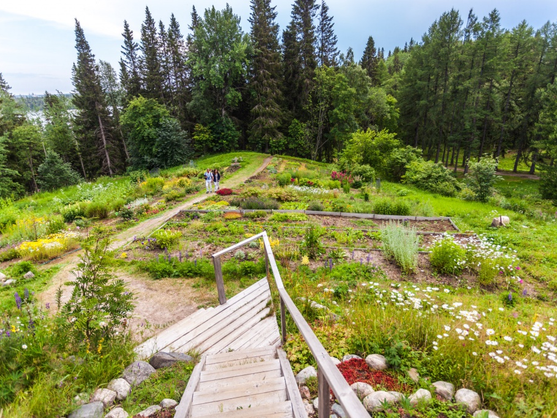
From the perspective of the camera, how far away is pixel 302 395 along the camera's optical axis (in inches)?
118

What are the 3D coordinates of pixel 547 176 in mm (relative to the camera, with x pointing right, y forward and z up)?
(17537, 17527, 2132)

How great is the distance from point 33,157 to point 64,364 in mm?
45692

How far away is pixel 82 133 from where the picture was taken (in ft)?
130

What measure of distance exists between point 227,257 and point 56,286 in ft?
13.3

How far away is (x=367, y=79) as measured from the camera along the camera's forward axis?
31.6m

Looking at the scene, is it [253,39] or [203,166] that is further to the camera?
[253,39]

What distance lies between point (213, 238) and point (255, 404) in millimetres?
6739

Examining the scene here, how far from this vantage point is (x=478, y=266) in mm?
6634

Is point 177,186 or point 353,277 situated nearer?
point 353,277

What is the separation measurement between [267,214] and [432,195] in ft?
35.3

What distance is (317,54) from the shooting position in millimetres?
32696

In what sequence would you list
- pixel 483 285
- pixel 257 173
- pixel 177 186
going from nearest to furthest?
1. pixel 483 285
2. pixel 177 186
3. pixel 257 173

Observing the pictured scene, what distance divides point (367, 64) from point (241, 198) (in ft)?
118

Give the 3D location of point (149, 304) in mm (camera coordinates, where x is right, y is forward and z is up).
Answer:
(-2636, 5903, -1968)

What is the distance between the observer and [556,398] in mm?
2316

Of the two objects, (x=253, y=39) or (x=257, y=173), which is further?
(x=253, y=39)

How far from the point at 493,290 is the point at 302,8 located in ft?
112

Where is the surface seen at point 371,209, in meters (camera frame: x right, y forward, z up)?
(3.94, 11.74, -0.01)

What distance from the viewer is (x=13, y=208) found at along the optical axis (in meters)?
15.3

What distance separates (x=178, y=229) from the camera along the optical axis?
10.3 m

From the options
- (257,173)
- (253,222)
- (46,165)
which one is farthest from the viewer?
(46,165)

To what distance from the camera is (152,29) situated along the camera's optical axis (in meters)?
35.0
